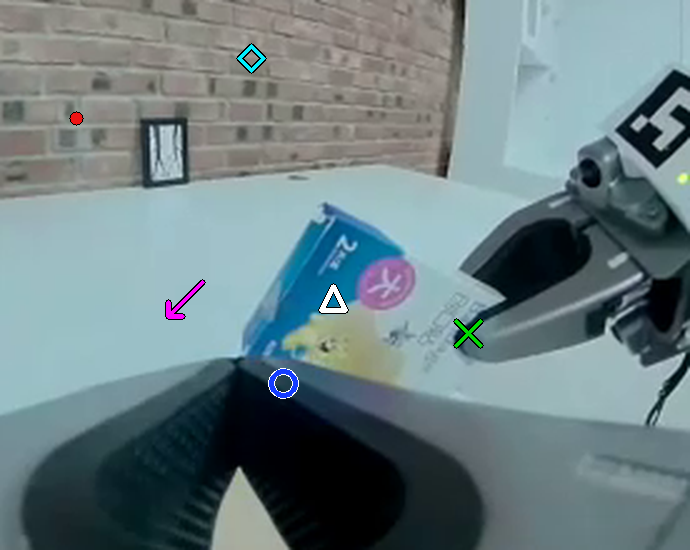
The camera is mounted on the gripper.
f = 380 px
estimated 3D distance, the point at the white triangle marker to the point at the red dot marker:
69.4 cm.
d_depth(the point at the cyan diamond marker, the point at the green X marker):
59.4 cm.
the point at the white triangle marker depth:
18.8 cm.
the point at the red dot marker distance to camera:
55.8 cm.
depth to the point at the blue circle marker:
10.3 cm.
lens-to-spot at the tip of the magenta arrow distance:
36.0 cm.
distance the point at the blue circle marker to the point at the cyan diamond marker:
92.7 cm.
